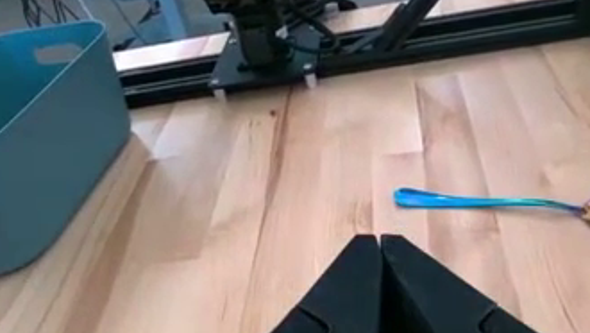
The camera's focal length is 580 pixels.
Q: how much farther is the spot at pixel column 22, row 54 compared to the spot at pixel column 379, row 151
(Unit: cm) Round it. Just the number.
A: 14
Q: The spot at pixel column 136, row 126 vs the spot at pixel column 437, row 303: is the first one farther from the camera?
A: yes
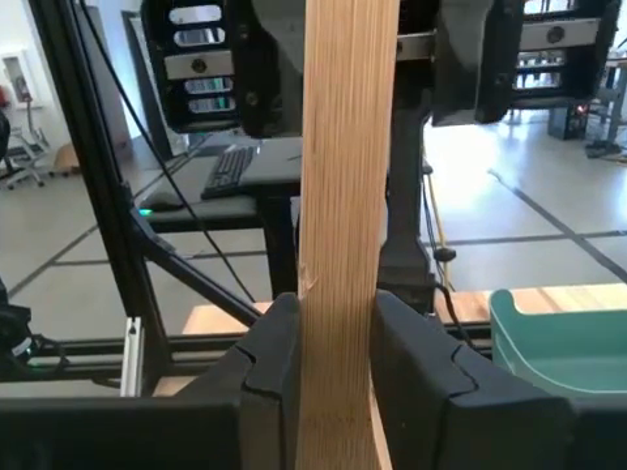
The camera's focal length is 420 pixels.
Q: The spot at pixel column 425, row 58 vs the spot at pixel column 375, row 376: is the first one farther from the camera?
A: yes
